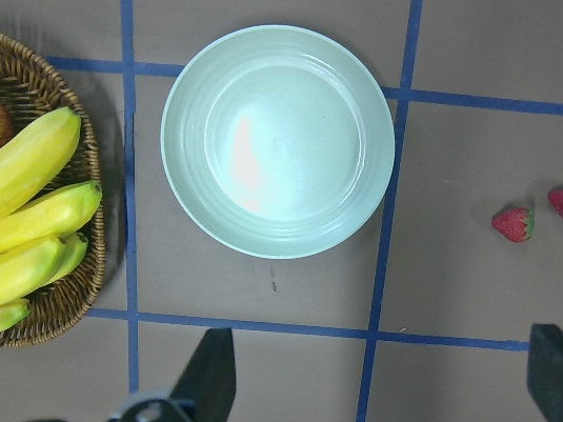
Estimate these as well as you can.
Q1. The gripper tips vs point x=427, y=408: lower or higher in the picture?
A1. Higher

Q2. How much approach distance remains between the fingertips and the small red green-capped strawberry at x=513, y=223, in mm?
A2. 285 millimetres

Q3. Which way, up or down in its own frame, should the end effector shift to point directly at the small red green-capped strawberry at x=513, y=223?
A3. Down

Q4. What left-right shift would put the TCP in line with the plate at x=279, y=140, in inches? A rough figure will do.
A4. Left by 3 inches

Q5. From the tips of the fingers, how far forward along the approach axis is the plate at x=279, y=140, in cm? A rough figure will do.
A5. 29 centimetres

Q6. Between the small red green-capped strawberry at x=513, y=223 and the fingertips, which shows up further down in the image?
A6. The fingertips

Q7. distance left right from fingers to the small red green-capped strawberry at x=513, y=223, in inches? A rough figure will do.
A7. Right by 5 inches

